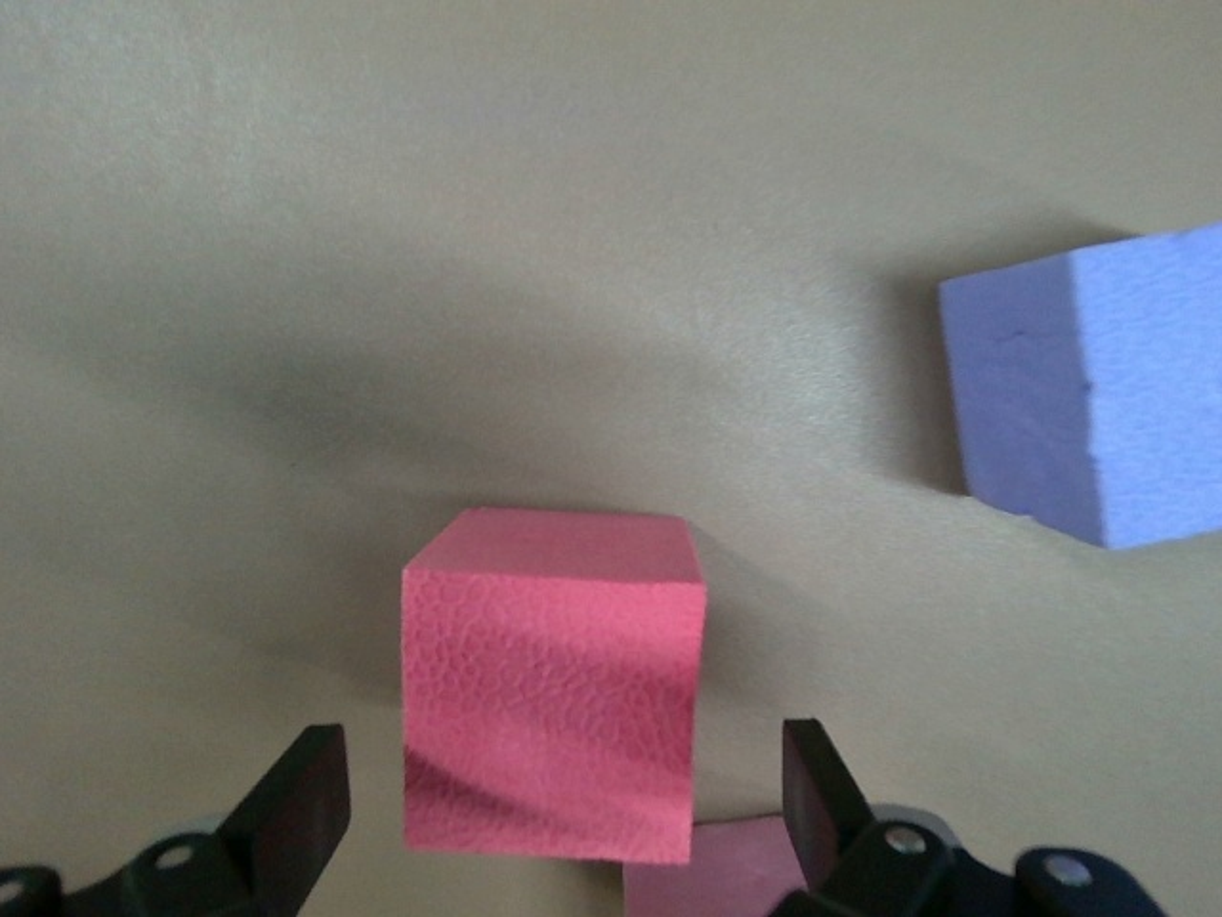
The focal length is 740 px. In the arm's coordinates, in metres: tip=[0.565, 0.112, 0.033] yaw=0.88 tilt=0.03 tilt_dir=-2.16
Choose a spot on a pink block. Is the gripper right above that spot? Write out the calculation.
Pink block: at (716, 872)
Going straight down, the gripper lands at: (566, 730)
Gap right in the picture ≈ 0.036 m
Gap up in the picture ≈ -0.050 m
Picture right, in the arm's axes = (cos(yaw), sin(yaw)) = (cos(0.88), sin(0.88)) = (0.637, 0.771)
Picture up, in the arm's axes = (-sin(yaw), cos(yaw)) = (-0.771, 0.637)
Move = gap right × picture right + gap up × picture up = 0.036 × (0.637, 0.771) + (-0.050) × (-0.771, 0.637) = (0.061, -0.004) m
Target = tip + move = (0.565, 0.112) + (0.061, -0.004) = (0.626, 0.108) m
Length of the move = √(0.061² + (-0.004)²) = 0.061 m
Lined up (within 0.02 m)? 0.061 ≥ 0.02, so no
